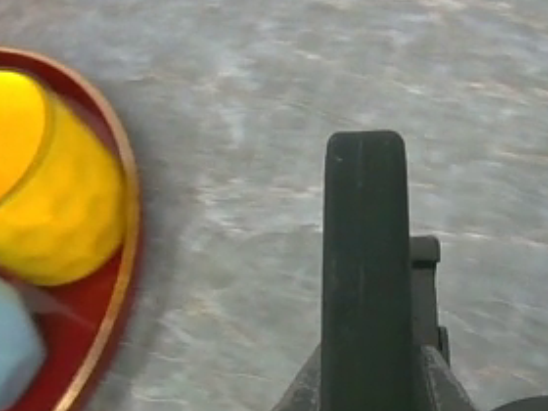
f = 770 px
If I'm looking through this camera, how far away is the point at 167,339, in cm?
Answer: 40
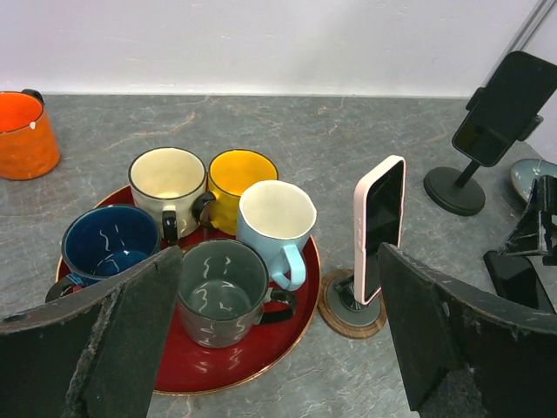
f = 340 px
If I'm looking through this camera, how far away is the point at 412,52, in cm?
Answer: 78
